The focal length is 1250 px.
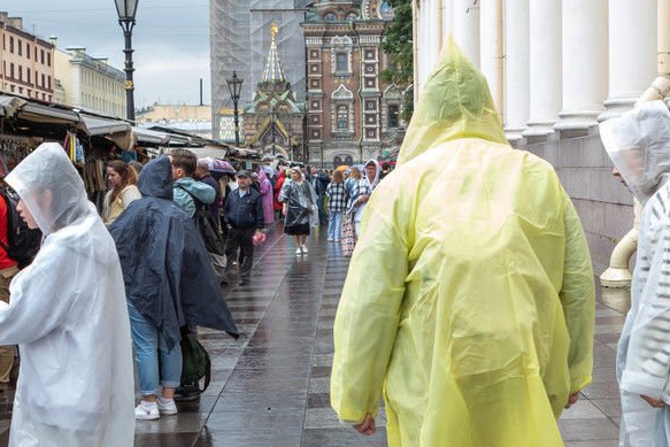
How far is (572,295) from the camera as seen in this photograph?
3.80 m

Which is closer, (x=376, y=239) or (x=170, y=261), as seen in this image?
(x=376, y=239)

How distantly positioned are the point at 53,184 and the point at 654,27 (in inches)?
514

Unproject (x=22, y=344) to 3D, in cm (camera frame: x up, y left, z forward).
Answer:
(-43, 110, 440)

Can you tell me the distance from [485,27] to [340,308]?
26.0 meters

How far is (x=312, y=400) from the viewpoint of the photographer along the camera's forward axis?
867cm

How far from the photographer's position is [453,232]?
3456mm

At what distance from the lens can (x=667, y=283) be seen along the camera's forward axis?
12.2 ft

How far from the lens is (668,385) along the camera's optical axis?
3.72 meters

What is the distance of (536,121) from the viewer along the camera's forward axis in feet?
76.7

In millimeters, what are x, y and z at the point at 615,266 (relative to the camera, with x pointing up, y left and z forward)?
(-465, -3062, 13735)

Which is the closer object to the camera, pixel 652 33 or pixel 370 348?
pixel 370 348

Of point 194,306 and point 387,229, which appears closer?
point 387,229

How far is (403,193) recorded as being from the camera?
3.58m

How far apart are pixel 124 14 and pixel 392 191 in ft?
57.2

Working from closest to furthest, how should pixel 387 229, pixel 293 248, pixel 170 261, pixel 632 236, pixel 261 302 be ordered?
pixel 387 229 < pixel 170 261 < pixel 632 236 < pixel 261 302 < pixel 293 248

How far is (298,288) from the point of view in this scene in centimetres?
1700

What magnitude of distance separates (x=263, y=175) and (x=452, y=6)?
830cm

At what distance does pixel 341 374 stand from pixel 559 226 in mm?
768

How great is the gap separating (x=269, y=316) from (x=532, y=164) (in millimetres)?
10212

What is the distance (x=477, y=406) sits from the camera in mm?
3446

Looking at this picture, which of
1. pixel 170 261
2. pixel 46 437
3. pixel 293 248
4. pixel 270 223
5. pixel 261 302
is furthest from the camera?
pixel 270 223

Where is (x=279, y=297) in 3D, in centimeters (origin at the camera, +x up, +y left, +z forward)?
(-94, 70, 1595)
